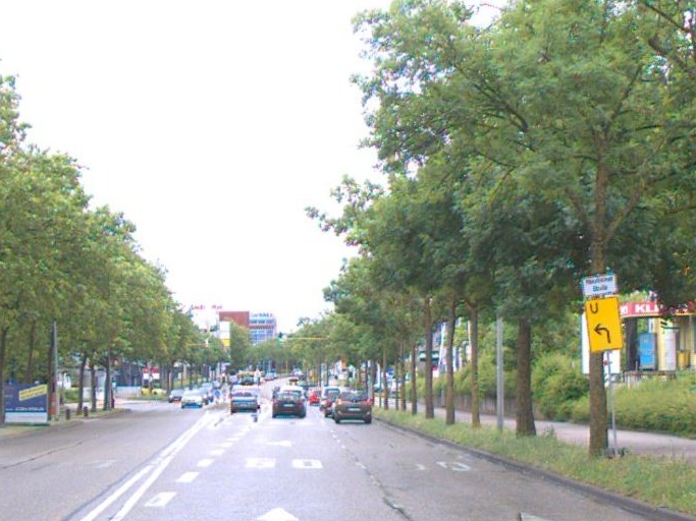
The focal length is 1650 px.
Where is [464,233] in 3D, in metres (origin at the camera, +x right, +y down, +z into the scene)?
(2.81, -0.60, 39.78)

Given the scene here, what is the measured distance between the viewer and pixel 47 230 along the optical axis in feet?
177

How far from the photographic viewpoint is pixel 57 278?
172ft

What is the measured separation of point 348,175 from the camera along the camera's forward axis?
68061mm

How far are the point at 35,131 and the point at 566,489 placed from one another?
41561mm

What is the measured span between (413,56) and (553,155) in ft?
9.56

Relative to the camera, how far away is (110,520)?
760 inches

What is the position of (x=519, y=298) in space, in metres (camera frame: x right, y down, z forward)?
(3.84, 0.82, 37.12)

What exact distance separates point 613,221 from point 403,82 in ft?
32.4

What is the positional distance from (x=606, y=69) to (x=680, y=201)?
773 cm

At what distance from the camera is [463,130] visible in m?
31.5

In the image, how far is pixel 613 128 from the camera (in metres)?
30.9

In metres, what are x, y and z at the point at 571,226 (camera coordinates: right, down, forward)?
(4.95, -0.71, 36.64)

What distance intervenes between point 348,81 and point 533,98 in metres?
3.18

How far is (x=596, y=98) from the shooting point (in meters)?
27.8

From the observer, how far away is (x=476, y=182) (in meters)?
37.0

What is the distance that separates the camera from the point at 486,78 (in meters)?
29.5

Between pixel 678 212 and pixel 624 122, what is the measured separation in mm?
1895
